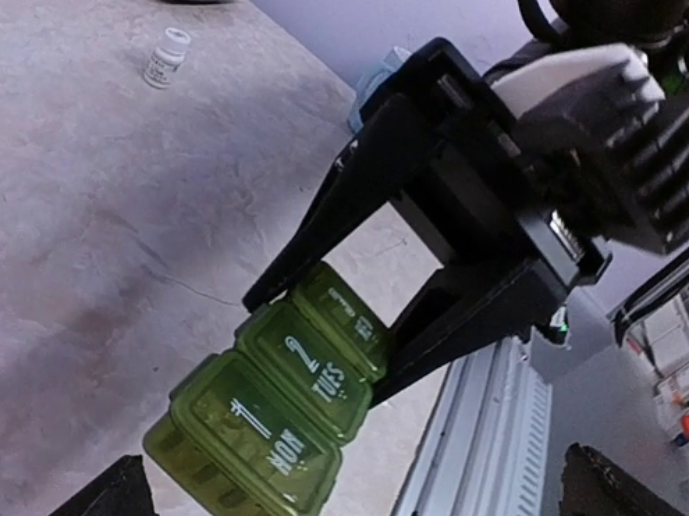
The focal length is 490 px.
From the camera, how far is the container @ (308, 366)?
(A) 0.37 meters
(B) 0.13 meters
(C) 0.22 meters
(D) 0.07 meters
B
Compute the real length of the container @ (308, 366).
(A) 0.07 meters
(B) 0.04 meters
B
Please report the distance between the lens and the small white bottle @ (169, 56).
(A) 0.39 meters
(B) 0.65 meters
A
